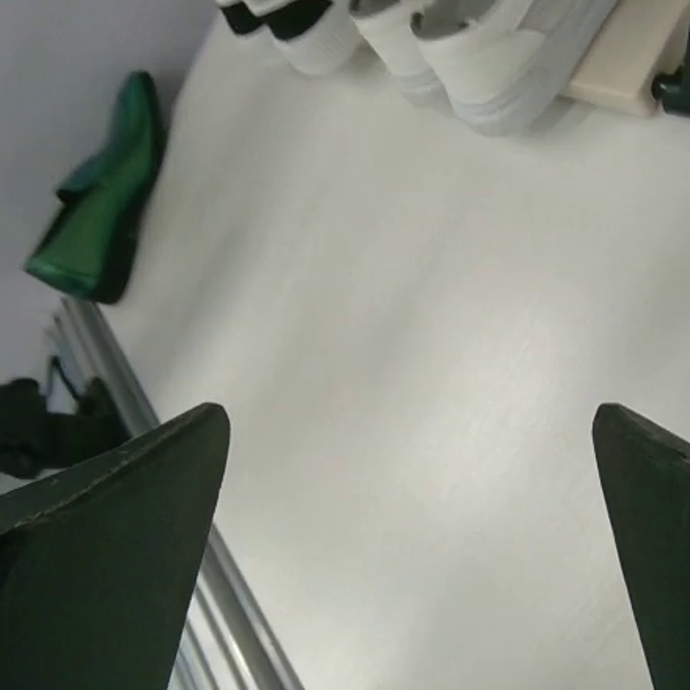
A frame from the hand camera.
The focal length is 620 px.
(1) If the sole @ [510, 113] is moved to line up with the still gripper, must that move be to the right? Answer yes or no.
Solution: no
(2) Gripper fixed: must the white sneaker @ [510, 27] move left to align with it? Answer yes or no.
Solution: yes
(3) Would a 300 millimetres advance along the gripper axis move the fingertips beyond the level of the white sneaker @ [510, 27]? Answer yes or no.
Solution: yes
